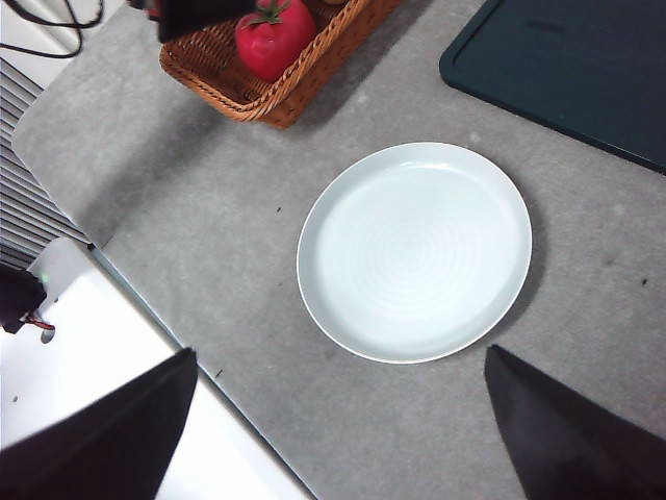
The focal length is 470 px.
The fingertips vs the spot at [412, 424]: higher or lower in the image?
In the image, the fingertips appear higher than the spot at [412, 424].
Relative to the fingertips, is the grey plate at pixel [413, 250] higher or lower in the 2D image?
The grey plate at pixel [413, 250] is higher in the 2D image.
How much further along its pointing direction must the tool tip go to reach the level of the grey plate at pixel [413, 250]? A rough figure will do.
Approx. 25 centimeters.
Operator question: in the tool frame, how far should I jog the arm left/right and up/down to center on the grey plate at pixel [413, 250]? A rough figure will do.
Move 6 centimeters to the right and 7 centimeters down.
